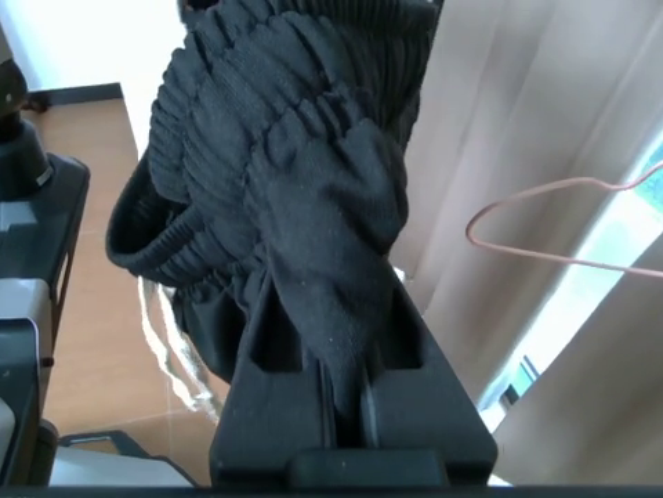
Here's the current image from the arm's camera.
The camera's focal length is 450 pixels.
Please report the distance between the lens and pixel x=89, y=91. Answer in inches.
85.7

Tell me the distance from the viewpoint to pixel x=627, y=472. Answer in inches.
30.5

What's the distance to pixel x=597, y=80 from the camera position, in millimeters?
733

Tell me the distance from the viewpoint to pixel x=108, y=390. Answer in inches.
45.6

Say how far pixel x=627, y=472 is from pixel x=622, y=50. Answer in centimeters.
66.8

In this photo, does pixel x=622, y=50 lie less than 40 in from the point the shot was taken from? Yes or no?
yes

